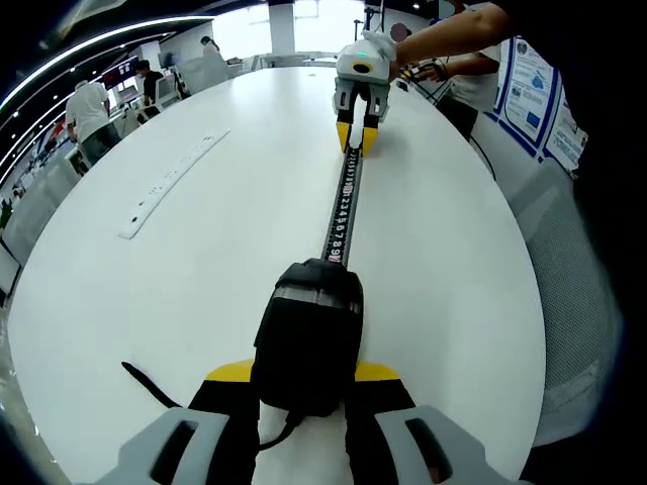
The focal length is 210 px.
| point (135, 303) distance from viewpoint | 17.2 centimetres. |
| point (442, 232) distance from viewpoint | 22.1 centimetres. |
| point (234, 337) distance from viewpoint | 16.0 centimetres. |
| point (432, 276) distance from viewpoint | 19.0 centimetres. |
| point (410, 283) distance from viewpoint | 18.6 centimetres. |
| point (389, 213) distance from viewpoint | 23.6 centimetres. |
